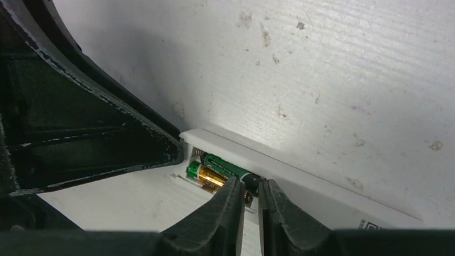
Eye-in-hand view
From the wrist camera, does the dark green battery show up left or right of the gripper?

left

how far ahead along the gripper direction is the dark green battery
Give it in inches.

0.8

